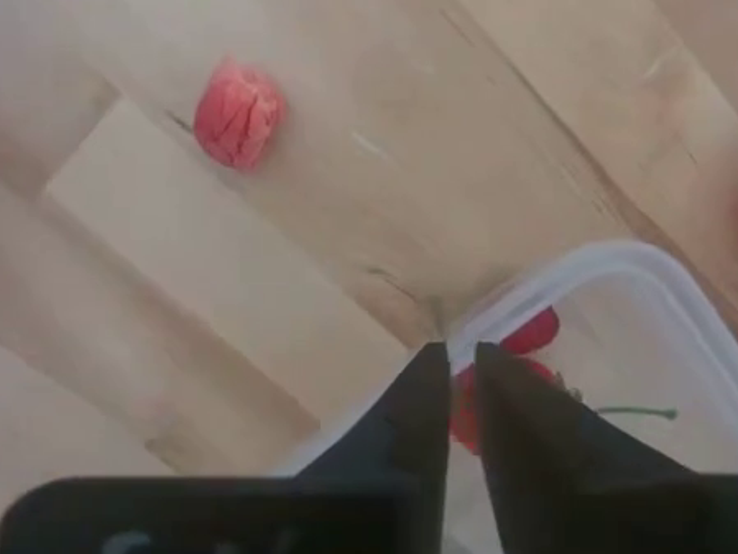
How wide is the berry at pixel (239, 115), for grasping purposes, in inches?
0.9 in
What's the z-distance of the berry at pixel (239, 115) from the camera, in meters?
0.150 m
